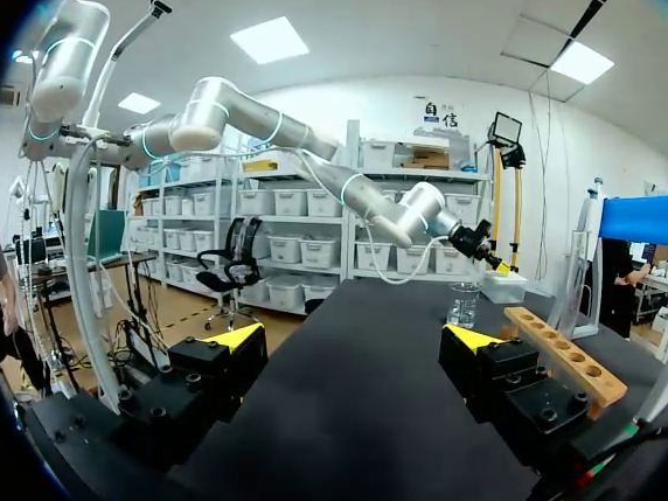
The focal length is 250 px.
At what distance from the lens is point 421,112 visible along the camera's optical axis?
85.60 inches

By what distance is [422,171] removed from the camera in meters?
1.756

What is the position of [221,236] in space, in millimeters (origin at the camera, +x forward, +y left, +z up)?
(2438, 1207, 140)

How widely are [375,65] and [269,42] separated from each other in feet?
3.781

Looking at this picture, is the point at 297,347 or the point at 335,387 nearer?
the point at 335,387

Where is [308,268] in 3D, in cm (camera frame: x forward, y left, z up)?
(209.5, 21.5, -14.9)

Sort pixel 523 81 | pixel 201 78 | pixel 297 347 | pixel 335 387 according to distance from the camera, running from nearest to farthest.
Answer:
pixel 335 387 < pixel 297 347 < pixel 523 81 < pixel 201 78

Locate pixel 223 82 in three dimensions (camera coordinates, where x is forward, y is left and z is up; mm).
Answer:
(454, 281, 403)

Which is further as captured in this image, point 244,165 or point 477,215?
point 244,165

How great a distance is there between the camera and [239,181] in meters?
2.655

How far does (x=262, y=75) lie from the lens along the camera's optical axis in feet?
7.564

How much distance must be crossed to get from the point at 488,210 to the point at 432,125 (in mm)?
1072

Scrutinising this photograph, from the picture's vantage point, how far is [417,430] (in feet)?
0.621

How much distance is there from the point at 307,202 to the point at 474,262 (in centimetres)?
167.4

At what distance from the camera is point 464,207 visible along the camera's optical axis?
1.713 m

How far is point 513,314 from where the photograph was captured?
265 millimetres

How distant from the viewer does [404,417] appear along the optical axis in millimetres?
212

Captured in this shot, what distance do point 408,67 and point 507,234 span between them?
2048 millimetres

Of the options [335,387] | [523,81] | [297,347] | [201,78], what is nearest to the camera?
[335,387]

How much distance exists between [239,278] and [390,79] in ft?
8.311

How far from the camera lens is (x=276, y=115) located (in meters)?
0.598

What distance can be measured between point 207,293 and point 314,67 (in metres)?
2.827

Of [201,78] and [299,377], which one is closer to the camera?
[299,377]
